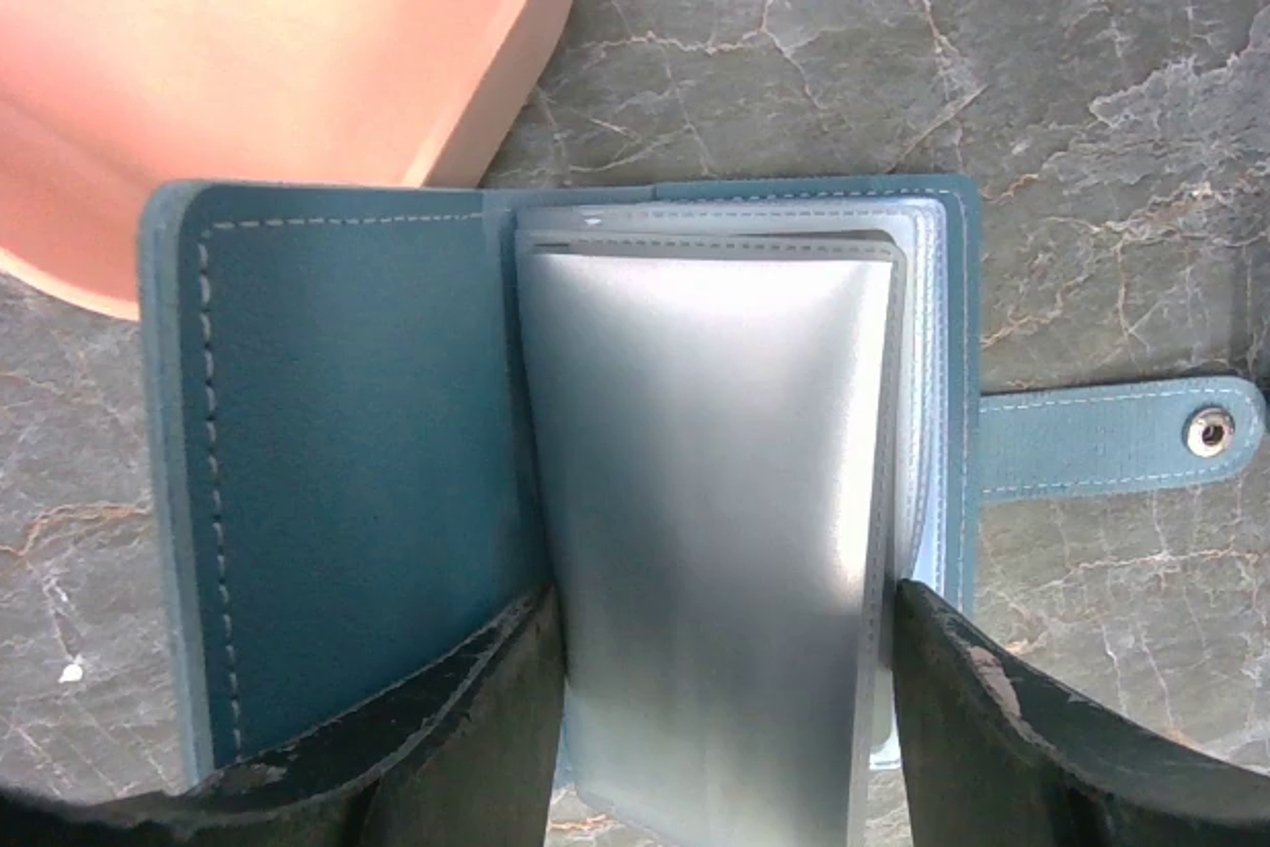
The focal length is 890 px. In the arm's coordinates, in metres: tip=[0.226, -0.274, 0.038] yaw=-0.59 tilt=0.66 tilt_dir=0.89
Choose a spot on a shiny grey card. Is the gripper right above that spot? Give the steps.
Shiny grey card: at (704, 339)
Going straight down, the gripper lands at: (728, 605)
Gap right in the picture ≈ -0.003 m
Gap up in the picture ≈ 0.045 m
Picture right, in the arm's axes = (cos(yaw), sin(yaw)) = (cos(-0.59), sin(-0.59)) = (0.831, -0.556)
Picture up, in the arm's axes = (-sin(yaw), cos(yaw)) = (0.556, 0.831)
Move = gap right * picture right + gap up * picture up = -0.003 * (0.831, -0.556) + 0.045 * (0.556, 0.831) = (0.023, 0.039) m
New position = tip + move = (0.226, -0.274) + (0.023, 0.039) = (0.249, -0.235) m
Length of the move = sqrt(0.023^2 + 0.039^2) = 0.045 m
Lined up (within 0.02 m)? 0.045 >= 0.02, so no
